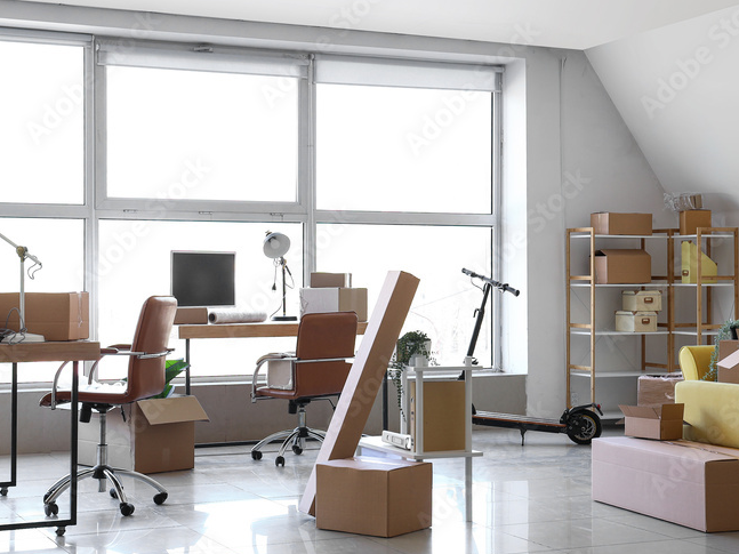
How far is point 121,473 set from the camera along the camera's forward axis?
523 centimetres

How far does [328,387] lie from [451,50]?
118 inches

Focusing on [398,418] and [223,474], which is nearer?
[223,474]

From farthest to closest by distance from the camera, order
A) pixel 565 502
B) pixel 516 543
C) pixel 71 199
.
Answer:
pixel 71 199, pixel 565 502, pixel 516 543

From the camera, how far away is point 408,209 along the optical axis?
8.21 m

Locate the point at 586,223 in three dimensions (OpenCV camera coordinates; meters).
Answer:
(1.74, -0.43, 8.38)

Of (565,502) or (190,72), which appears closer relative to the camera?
(565,502)

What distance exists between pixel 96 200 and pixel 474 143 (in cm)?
304

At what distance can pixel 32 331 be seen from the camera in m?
4.52

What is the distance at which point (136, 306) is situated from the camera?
7377mm

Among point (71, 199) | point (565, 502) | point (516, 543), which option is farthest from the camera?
point (71, 199)

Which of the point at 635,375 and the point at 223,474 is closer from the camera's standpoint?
the point at 223,474

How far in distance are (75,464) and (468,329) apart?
436 centimetres

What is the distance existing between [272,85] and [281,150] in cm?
48

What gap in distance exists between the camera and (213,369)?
7560 millimetres

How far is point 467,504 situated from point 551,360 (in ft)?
11.9

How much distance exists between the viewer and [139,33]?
7212 mm

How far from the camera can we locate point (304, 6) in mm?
6860

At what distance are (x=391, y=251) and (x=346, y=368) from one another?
202 centimetres

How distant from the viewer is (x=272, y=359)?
6445 millimetres

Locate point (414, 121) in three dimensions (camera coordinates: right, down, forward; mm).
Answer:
(351, -1221, 8260)

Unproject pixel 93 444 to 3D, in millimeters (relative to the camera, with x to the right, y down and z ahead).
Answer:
(-1634, 993, 6273)

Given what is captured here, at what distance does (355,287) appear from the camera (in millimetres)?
7775
